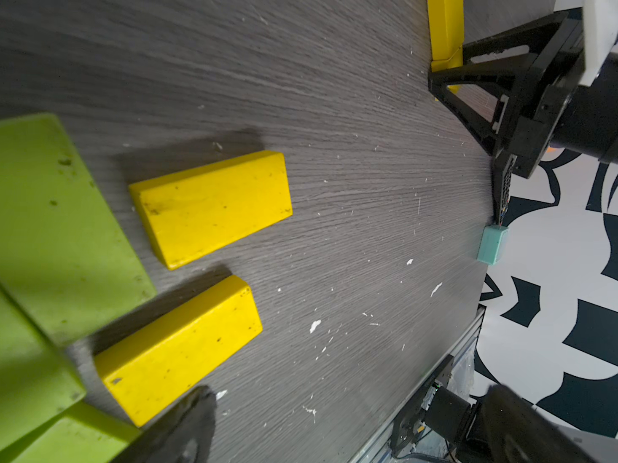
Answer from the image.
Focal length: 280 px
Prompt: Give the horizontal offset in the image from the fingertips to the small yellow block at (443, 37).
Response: 7.6 cm to the right

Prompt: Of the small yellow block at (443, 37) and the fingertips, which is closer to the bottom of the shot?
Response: the fingertips

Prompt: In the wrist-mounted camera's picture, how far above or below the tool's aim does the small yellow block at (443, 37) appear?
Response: 12.2 cm up

